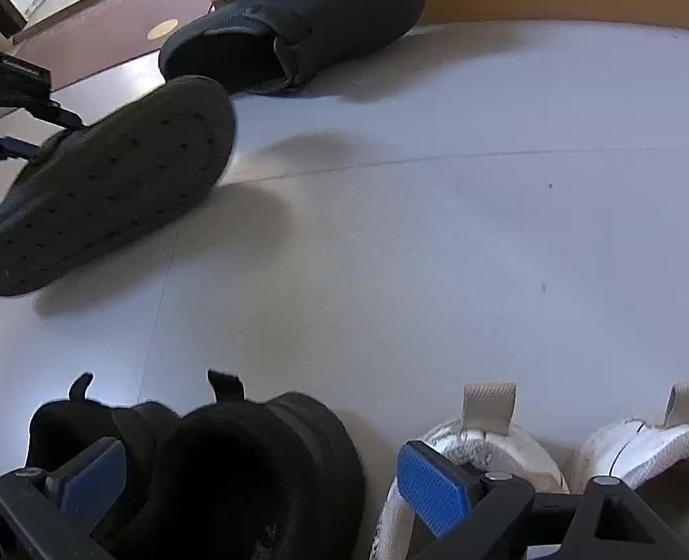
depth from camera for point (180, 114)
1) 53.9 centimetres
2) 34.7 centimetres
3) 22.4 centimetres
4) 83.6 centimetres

2)

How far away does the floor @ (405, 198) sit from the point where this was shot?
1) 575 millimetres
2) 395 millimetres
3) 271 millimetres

2)

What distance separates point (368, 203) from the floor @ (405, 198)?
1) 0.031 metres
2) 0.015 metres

1)

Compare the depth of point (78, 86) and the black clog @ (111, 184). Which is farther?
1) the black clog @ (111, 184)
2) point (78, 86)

2)

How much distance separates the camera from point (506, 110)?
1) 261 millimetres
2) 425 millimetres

2)

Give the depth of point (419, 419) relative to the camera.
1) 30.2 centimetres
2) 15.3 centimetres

1)

